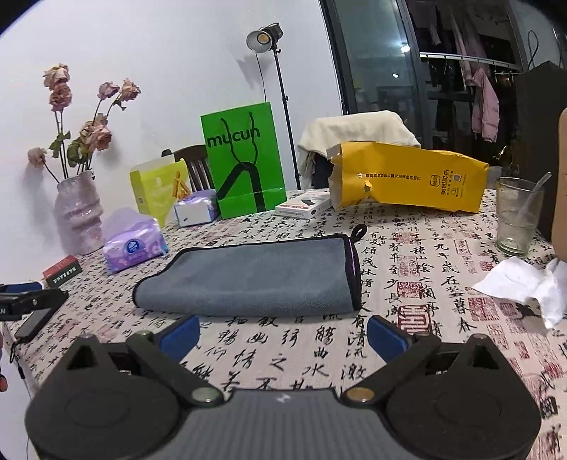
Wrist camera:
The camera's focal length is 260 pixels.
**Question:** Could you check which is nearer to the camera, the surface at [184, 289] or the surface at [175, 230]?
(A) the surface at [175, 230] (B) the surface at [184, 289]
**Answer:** B

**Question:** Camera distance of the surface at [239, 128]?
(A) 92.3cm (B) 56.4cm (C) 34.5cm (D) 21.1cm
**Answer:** B

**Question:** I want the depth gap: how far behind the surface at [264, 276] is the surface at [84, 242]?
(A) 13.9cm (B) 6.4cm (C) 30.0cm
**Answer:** C

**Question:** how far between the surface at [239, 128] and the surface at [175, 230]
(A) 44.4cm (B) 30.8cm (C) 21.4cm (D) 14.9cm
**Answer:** B

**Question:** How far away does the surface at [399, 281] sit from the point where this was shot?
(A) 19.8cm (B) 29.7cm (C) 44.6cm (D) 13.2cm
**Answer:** B

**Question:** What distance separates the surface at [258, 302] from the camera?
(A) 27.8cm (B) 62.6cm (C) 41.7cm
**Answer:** A

